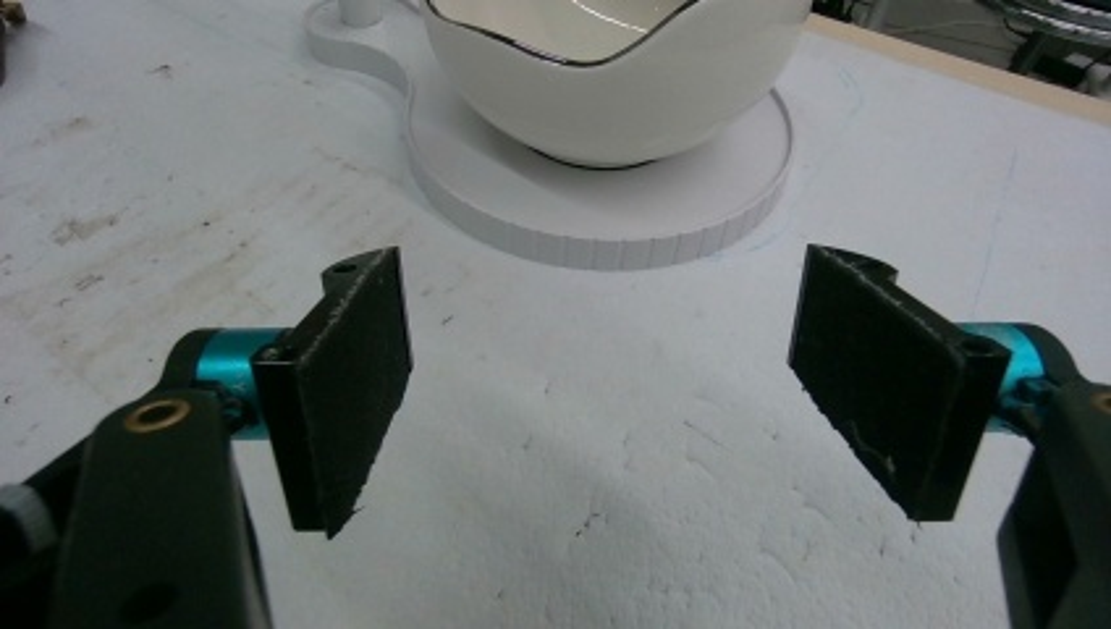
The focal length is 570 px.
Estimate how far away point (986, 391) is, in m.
0.073
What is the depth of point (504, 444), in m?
0.161
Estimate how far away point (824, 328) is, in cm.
10.1
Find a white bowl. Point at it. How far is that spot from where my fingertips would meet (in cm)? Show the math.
Where the fingertips would meet: pixel (599, 357), depth ≈ 11.2 cm
White bowl: pixel (617, 69), depth ≈ 15.9 cm
Ahead = object depth − fingertip depth = 15.9 − 11.2 = 4.7 cm
Right of the fingertips ≈ 0.9 cm
Down from the fingertips ≈ -7.7 cm
Total distance = √(ahead² + right² + down²) = √(4.7² + 0.9² + (-7.7)²) = 9.1 cm
